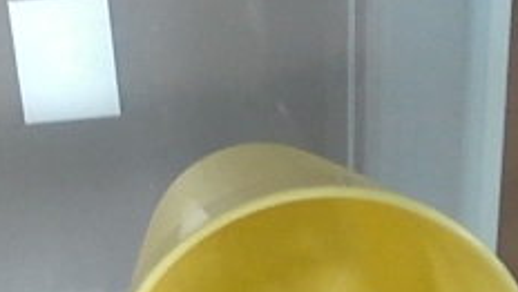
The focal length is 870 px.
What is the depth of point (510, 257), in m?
0.337
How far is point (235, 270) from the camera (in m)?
0.234
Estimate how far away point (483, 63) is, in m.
0.216
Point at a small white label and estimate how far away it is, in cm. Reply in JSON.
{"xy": [65, 61], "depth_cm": 31.2}
